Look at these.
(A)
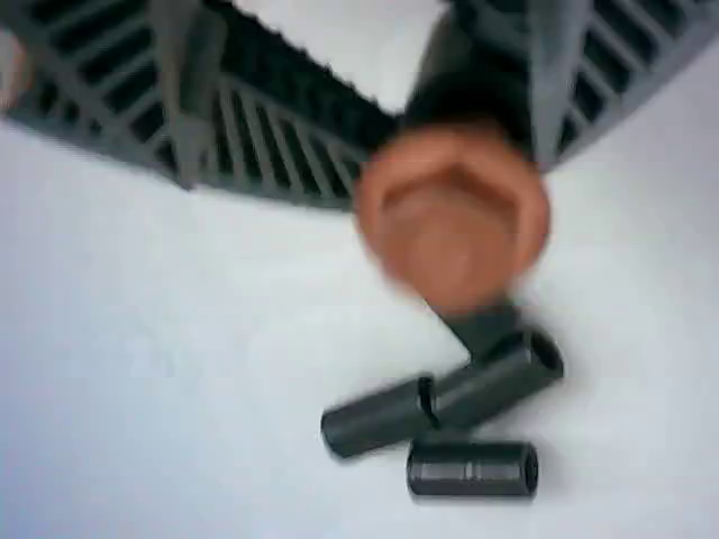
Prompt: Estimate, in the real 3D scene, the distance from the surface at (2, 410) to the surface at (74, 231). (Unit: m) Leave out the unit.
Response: 0.10

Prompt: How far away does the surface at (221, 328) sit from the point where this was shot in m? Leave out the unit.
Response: 0.29

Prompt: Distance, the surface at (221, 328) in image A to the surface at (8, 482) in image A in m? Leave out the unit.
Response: 0.12

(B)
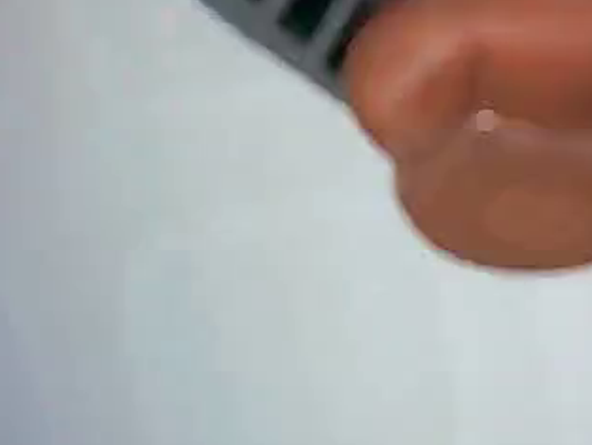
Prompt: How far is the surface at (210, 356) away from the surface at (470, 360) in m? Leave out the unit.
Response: 0.10

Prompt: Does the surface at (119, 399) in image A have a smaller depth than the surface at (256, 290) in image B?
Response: Yep

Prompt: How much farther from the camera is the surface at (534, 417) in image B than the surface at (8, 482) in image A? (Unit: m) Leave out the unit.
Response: 0.07

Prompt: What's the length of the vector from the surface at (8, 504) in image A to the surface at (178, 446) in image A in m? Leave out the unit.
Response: 0.08

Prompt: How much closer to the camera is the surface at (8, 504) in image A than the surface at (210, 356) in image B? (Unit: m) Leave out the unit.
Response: 0.10

